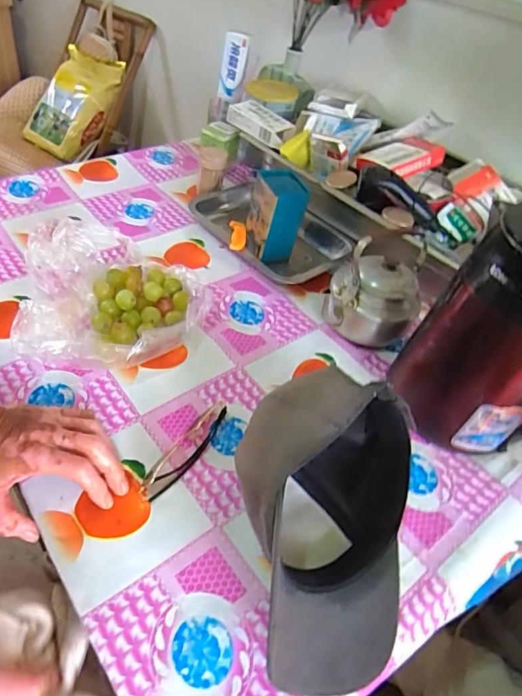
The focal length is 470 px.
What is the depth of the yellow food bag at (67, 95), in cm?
160.0
